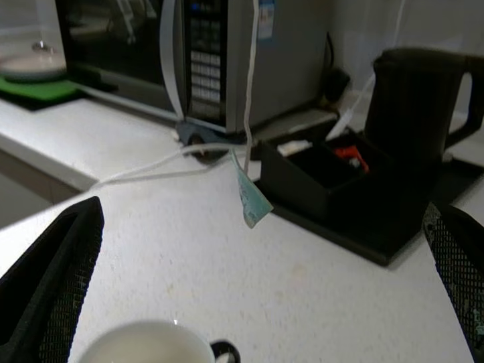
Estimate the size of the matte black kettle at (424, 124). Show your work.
Actual size ≈ 16.2 cm
Edge pixels: (419, 167), (435, 50)
Apparent size = √((435 − 419)² + (167 − 50)²) = 118 px
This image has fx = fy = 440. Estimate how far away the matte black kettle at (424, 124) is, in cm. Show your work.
Depth = focal length × actual size ÷ apparent size = 440 × 16.2 ÷ 118 = 60.4 cm
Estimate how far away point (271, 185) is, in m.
0.603
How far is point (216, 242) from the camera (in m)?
0.551
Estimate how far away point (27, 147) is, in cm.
78.1
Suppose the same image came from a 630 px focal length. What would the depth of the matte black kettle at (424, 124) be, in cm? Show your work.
Depth = focal length × actual size ÷ apparent size = 630 × 16.2 ÷ 118 = 86.5 cm
